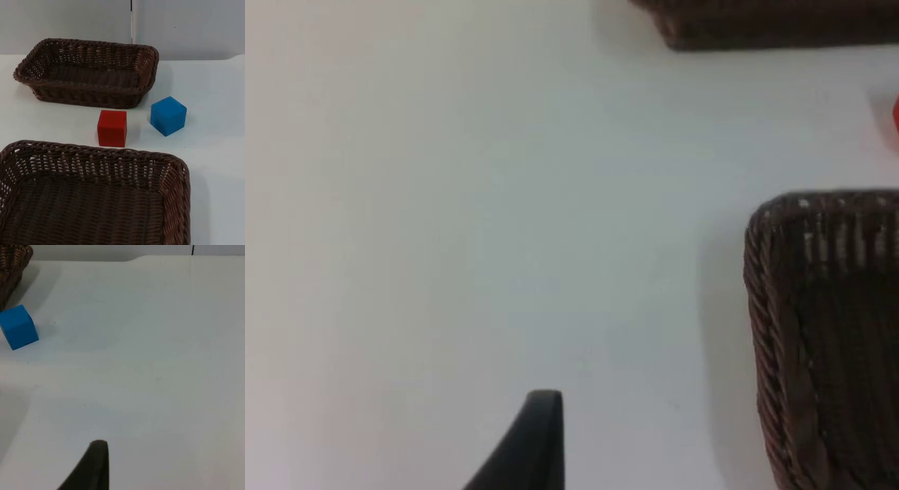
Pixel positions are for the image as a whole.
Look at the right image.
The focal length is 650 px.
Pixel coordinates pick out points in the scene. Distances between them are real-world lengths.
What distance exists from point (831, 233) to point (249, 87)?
19.05 inches

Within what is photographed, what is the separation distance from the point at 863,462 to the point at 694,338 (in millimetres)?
119

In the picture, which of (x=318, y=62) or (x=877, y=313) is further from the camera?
(x=318, y=62)

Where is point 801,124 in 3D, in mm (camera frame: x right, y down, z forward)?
(174, -91, 495)

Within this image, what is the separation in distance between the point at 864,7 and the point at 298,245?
17.77 inches

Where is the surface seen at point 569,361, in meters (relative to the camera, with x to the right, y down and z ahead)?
(-0.001, 0.076, 0.425)

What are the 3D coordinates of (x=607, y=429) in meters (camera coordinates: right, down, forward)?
(0.022, 0.114, 0.402)

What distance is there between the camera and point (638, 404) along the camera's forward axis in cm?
40.7

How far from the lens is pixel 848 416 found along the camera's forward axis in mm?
382

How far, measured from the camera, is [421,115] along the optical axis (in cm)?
53.7

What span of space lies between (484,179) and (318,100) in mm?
170

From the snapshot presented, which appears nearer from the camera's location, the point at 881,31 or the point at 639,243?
the point at 639,243

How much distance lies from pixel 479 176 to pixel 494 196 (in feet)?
0.073

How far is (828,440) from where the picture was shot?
14.81 inches

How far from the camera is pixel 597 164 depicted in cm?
49.7

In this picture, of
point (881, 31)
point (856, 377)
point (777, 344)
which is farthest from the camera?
point (881, 31)

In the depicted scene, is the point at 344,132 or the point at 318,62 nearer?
the point at 344,132

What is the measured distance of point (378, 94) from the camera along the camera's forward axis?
55.3 cm

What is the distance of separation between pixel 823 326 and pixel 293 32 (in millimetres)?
510

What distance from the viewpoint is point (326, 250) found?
0.484m

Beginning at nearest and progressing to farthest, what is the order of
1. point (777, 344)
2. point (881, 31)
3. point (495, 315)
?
point (777, 344)
point (495, 315)
point (881, 31)

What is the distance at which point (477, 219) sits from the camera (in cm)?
48.4

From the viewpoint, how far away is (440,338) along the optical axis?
442mm
